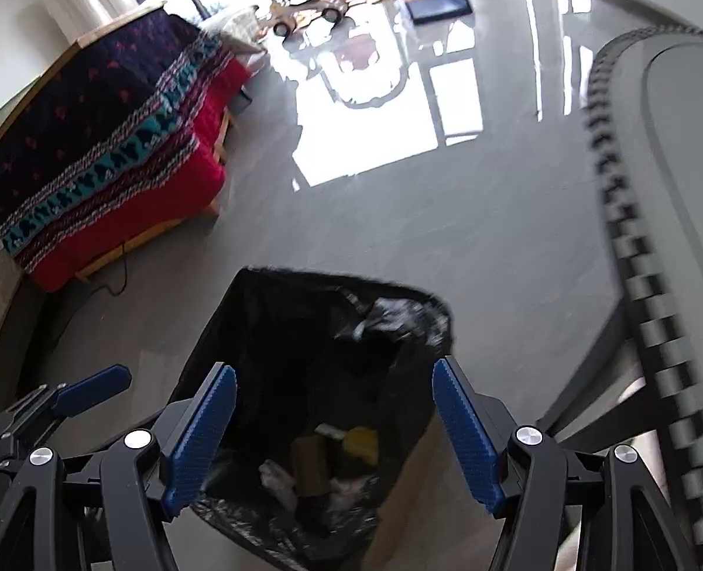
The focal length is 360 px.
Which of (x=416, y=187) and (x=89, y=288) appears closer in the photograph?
(x=416, y=187)

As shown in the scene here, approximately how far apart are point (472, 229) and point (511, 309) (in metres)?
0.200

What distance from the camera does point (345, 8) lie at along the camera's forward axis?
76.76 inches

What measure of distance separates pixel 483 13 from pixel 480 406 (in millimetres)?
2116

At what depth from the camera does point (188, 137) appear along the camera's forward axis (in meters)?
0.820

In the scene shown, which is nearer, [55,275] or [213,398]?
[213,398]

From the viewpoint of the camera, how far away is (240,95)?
58.18 inches

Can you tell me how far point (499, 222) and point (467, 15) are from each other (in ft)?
5.039

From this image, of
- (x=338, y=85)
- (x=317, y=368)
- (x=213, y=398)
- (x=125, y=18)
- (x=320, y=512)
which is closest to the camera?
(x=213, y=398)

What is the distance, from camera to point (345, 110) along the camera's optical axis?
3.808ft

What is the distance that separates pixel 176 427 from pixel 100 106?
0.928m

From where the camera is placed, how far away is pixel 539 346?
532mm

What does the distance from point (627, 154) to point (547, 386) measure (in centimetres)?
41.9

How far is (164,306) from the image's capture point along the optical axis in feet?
2.935

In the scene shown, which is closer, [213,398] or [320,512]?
[213,398]

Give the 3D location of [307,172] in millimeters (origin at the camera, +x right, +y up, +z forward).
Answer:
(-128, 330, 1011)

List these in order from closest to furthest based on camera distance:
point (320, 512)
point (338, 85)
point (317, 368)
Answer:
point (320, 512), point (317, 368), point (338, 85)

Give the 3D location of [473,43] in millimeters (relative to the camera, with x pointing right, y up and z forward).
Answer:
(538, 1027, 1220)

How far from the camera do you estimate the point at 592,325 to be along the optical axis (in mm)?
512

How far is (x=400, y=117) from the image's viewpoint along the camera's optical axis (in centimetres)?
102.5

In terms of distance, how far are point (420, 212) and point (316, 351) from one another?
1.312 feet

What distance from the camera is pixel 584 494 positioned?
0.060 metres

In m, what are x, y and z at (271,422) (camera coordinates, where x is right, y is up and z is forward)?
(-0.132, -0.231, 0.563)
